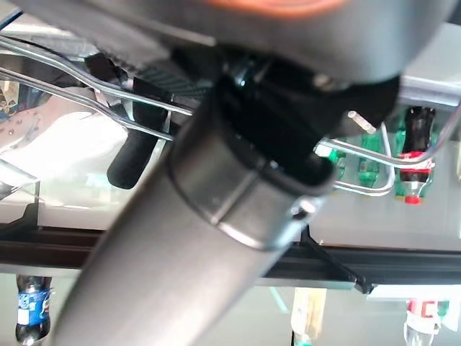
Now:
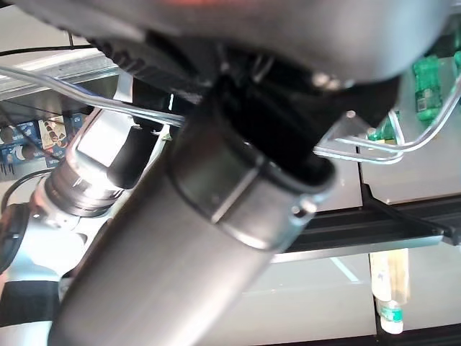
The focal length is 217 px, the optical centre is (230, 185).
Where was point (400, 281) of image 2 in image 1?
[315, 317]
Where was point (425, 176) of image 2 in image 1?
[354, 227]
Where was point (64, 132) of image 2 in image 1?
[17, 98]
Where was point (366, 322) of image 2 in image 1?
out of view
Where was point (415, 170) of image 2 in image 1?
[348, 220]
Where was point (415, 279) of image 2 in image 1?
[331, 316]
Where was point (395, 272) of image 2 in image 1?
[312, 309]
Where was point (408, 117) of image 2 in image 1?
[350, 174]
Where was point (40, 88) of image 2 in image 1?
[5, 50]
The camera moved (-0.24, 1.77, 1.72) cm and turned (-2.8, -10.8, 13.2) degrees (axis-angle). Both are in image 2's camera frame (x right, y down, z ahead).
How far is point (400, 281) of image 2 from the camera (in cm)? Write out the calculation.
In image 1: (315, 317)
Lens distortion: small
Without the rotation = (315, 317) rotated by (2.8, 10.8, -13.2) degrees = (394, 287)
Parallax in x = 394 - 400 = -6 px, too small to triangulate
Depth ≈ 40.6 cm
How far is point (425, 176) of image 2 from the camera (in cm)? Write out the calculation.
In image 1: (354, 227)
Lens distortion: small
Without the rotation = (354, 227) rotated by (2.8, 10.8, -13.2) degrees = (421, 183)
Parallax in y = 183 - 176 = 7 px, too small to triangulate
Depth ≈ 59.0 cm
